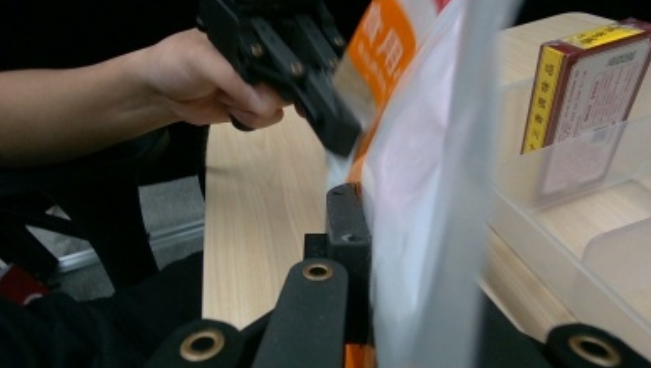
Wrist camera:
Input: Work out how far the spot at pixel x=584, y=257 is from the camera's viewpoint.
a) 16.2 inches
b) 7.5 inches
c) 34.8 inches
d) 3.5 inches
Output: b
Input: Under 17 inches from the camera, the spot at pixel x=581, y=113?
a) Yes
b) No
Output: a
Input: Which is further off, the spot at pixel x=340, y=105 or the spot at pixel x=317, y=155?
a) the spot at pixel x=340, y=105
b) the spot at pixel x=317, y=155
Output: b
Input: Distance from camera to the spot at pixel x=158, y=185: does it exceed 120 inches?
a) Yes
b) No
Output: b
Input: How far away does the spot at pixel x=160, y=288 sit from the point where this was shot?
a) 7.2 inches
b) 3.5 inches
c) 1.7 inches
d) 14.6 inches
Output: d
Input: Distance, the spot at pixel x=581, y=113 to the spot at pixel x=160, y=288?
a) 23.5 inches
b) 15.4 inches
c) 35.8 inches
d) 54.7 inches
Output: b
